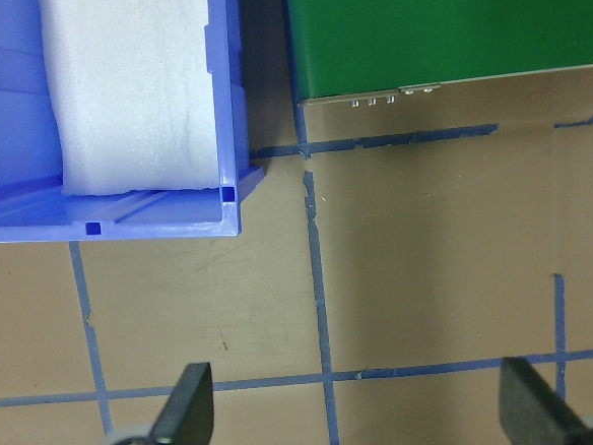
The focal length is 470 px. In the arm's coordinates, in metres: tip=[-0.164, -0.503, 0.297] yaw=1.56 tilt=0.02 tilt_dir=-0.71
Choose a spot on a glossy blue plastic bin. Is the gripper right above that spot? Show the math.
Glossy blue plastic bin: pixel (29, 210)
Going straight down, the gripper lands at: (333, 223)
Error right in the image: about -0.238 m
Error up in the image: about 0.030 m
Image right, in the arm's axes = (cos(yaw), sin(yaw)) = (cos(1.56), sin(1.56)) = (0.011, 1.000)
Image up, in the arm's axes = (-sin(yaw), cos(yaw)) = (-1.000, 0.011)
Move = error right * image right + error up * image up = -0.238 * (0.011, 1.000) + 0.030 * (-1.000, 0.011) = (-0.033, -0.238) m
Goal = tip + move = (-0.164, -0.503) + (-0.033, -0.238) = (-0.197, -0.741) m
Distance to move = sqrt((-0.033)^2 + (-0.238)^2) = 0.240 m
Lined up (within 0.02 m)? 0.240 >= 0.02, so no
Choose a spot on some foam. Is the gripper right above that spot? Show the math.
Foam: pixel (131, 88)
Going straight down, the gripper lands at: (333, 223)
Error right in the image: about -0.171 m
Error up in the image: about 0.127 m
Image right, in the arm's axes = (cos(yaw), sin(yaw)) = (cos(1.56), sin(1.56)) = (0.011, 1.000)
Image up, in the arm's axes = (-sin(yaw), cos(yaw)) = (-1.000, 0.011)
Move = error right * image right + error up * image up = -0.171 * (0.011, 1.000) + 0.127 * (-1.000, 0.011) = (-0.129, -0.170) m
Goal = tip + move = (-0.164, -0.503) + (-0.129, -0.170) = (-0.293, -0.673) m
Distance to move = sqrt((-0.129)^2 + (-0.170)^2) = 0.213 m
Lined up (within 0.02 m)? 0.213 >= 0.02, so no
